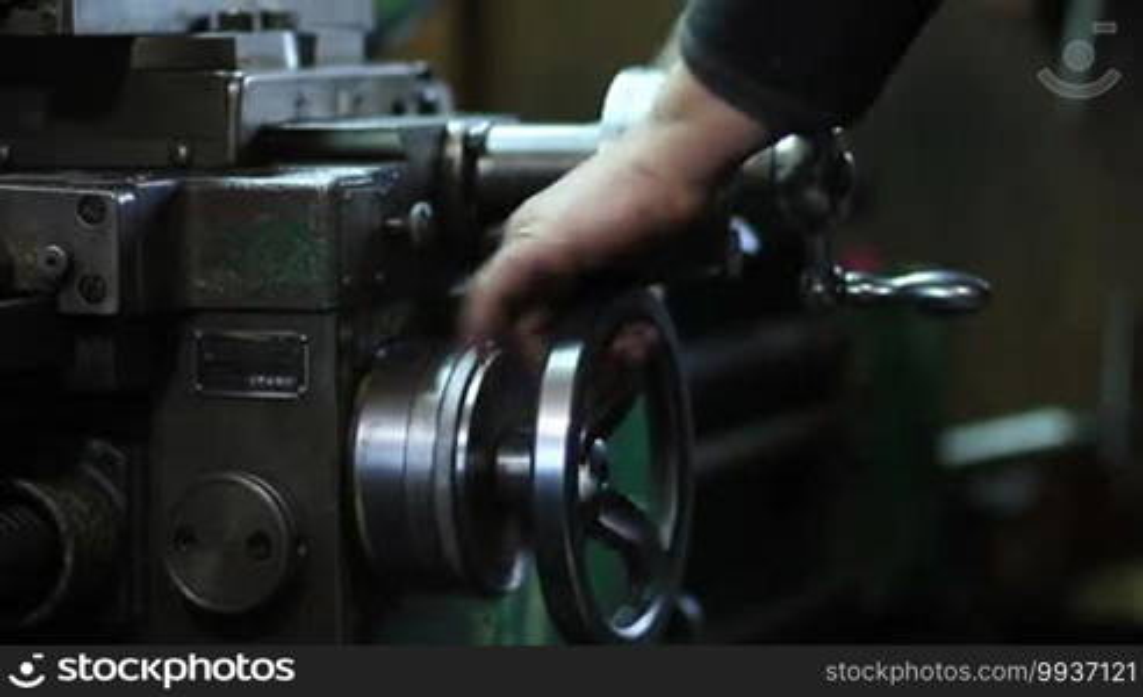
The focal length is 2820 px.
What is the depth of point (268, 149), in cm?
148.7
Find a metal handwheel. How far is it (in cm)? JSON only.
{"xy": [537, 470], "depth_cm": 137.6}
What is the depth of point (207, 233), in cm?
138.8
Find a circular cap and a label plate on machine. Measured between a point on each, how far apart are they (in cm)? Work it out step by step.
Circular cap: pixel (231, 544), depth: about 139.7 cm
Label plate on machine: pixel (252, 365), depth: about 139.0 cm
Offset in the image plane: about 8.9 cm
Depth offset = 139.7 - 139.0 = 0.7 cm
Total distance = sqrt(offset in the image plane^2 + depth offset^2) = sqrt(8.9^2 + 0.7^2) = 8.9 cm
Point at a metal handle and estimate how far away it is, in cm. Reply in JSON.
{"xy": [818, 212], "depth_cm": 148.7}
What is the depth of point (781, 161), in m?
1.453
